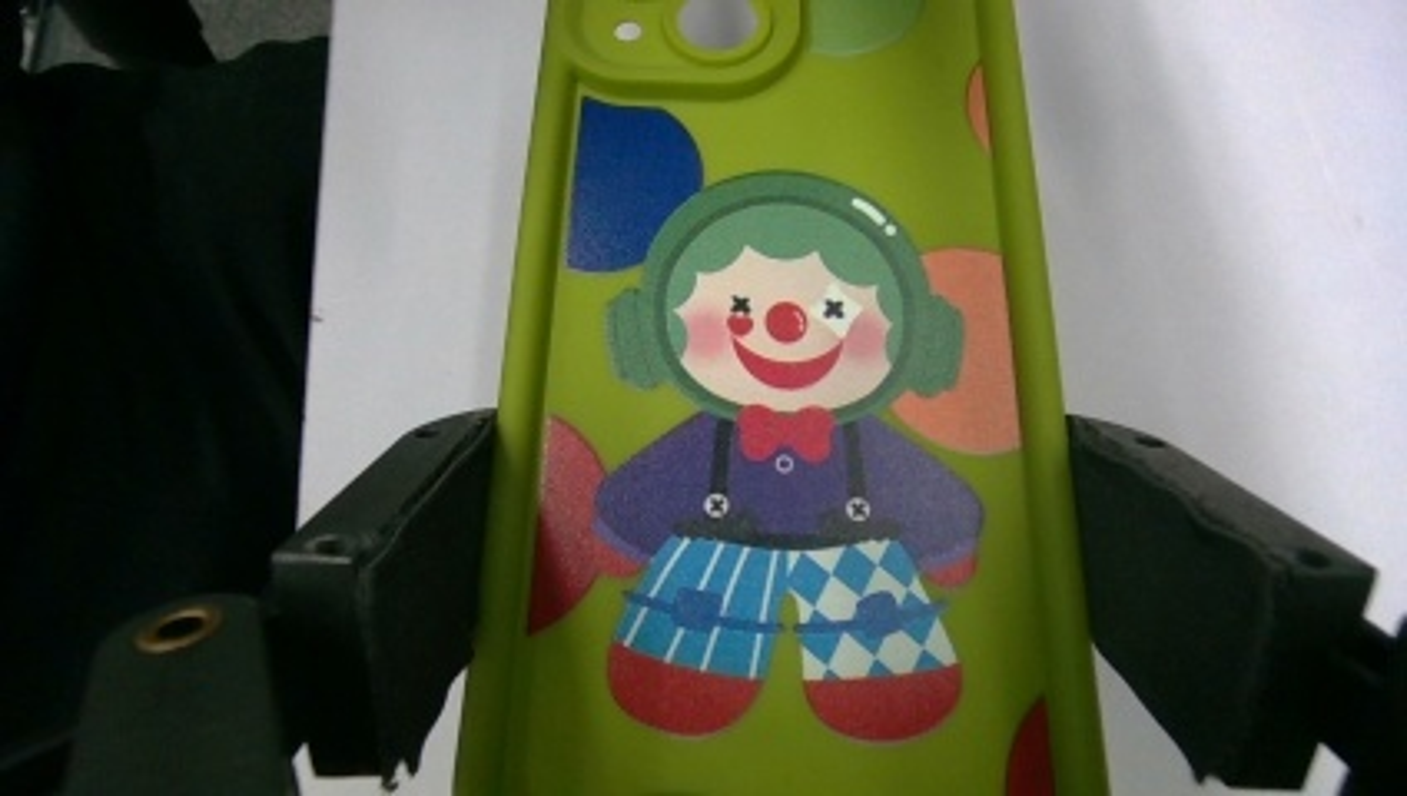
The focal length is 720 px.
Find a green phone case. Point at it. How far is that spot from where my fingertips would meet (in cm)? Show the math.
Where the fingertips would meet: at (759, 453), depth ≈ 11.2 cm
Green phone case: at (784, 621), depth ≈ 7.7 cm
Ahead = object depth − fingertip depth = 7.7 − 11.2 = -3.5 cm
Right of the fingertips ≈ 0.0 cm
Down from the fingertips ≈ 1.6 cm
Total distance = √(ahead² + right² + down²) = √((-3.5)² + 0.0² + 1.6²) = 3.8 cm
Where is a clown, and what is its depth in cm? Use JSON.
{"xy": [784, 502], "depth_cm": 8.2}
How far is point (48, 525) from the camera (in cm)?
20.1
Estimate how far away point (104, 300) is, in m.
0.222
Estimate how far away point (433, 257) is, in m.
0.177
